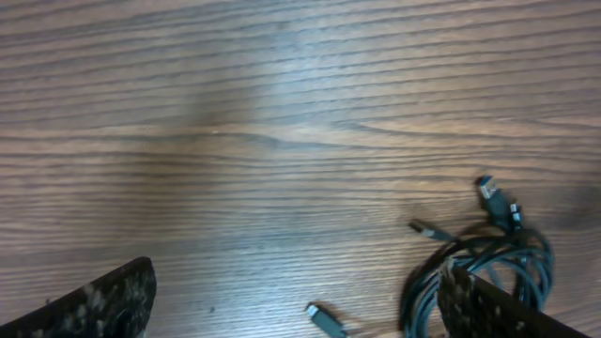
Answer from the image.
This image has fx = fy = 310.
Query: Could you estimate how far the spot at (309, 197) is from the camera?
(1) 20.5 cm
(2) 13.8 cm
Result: 1
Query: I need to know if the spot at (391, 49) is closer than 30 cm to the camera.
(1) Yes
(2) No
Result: 1
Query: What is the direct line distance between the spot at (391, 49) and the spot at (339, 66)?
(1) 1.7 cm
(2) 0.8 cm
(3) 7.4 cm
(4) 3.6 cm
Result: 4
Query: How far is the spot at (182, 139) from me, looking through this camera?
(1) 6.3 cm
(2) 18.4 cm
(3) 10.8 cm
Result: 2
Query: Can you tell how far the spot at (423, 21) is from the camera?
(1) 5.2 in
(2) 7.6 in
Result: 2
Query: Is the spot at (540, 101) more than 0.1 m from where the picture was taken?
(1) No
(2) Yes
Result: 2
